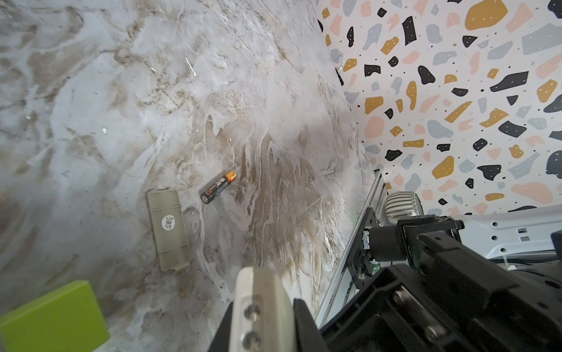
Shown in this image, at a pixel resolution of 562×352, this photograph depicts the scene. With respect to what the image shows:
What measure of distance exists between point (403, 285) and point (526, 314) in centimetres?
4.5

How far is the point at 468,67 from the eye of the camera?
1.866 ft

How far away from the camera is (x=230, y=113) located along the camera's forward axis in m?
0.251

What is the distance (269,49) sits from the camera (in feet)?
1.184

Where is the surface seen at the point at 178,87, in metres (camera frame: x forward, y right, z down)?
(0.205, -0.097, -0.077)

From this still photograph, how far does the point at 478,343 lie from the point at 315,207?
0.253m

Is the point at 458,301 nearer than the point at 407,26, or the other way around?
the point at 458,301

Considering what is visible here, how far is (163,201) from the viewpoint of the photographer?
0.541 feet

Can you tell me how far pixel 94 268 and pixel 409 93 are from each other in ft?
2.378

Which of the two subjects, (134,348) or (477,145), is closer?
(134,348)

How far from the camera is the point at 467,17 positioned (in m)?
0.545

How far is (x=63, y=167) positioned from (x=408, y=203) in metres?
0.657

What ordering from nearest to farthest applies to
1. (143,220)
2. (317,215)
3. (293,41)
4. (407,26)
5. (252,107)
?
1. (143,220)
2. (252,107)
3. (317,215)
4. (293,41)
5. (407,26)

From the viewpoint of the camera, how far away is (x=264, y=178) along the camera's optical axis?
26.9 centimetres

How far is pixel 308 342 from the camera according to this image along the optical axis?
0.066 m

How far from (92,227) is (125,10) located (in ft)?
0.556

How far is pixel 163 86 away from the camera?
0.631 ft

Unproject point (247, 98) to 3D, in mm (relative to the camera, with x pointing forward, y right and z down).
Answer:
(284, -44, -91)

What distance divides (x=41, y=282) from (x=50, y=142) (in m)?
0.074

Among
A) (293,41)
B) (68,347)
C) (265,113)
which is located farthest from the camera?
(293,41)

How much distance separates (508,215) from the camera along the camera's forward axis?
0.338 m

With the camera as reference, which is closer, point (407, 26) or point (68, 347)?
point (68, 347)

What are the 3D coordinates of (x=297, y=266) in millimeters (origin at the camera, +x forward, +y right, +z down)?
(276, 19, 107)
